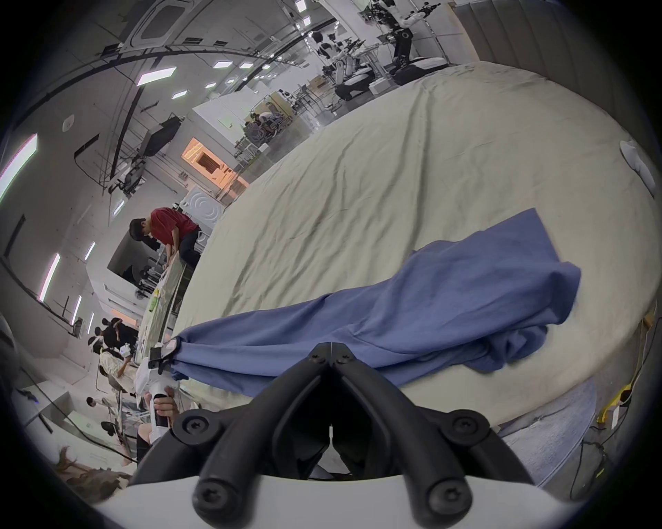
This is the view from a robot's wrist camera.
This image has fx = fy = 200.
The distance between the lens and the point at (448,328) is 15.5 cm.
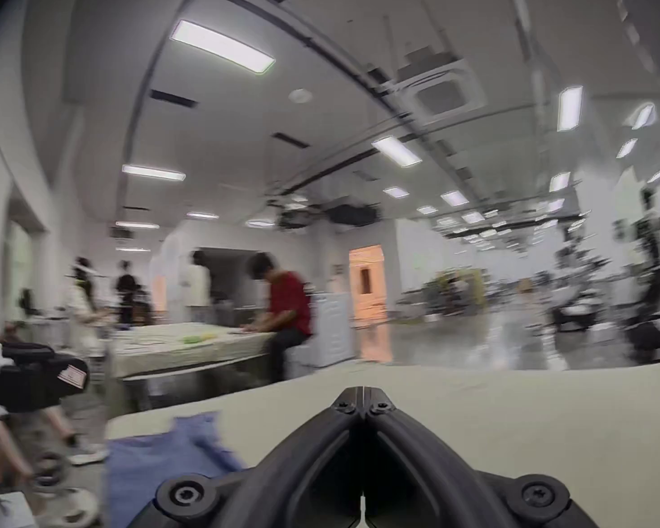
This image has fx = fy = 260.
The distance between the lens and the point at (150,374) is 115.5 cm.
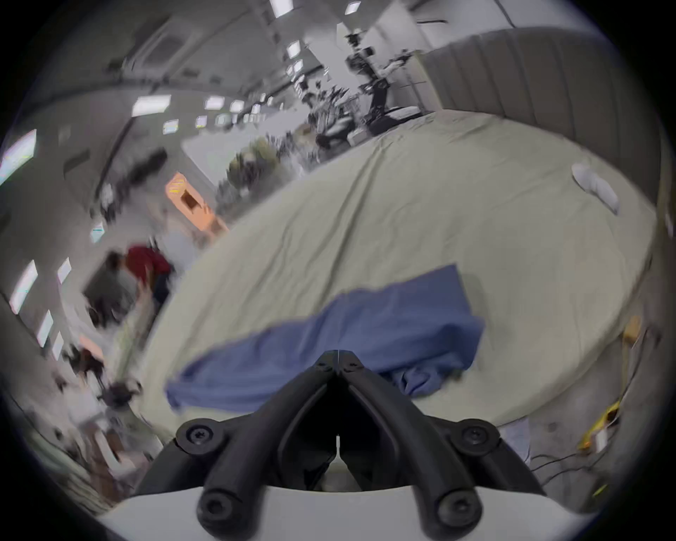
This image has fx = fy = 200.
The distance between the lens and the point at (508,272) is 19.9 cm.
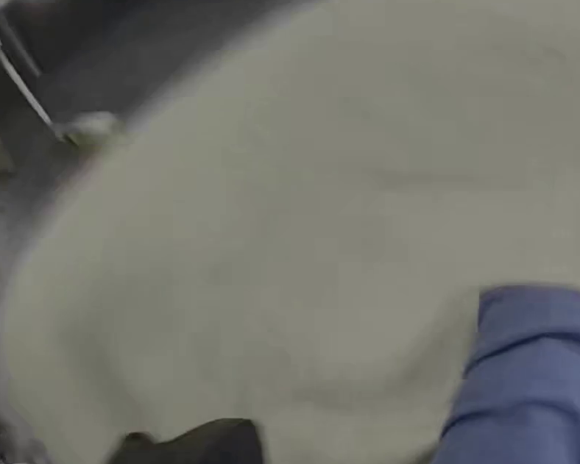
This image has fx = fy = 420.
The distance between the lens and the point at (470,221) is 20.9 cm.
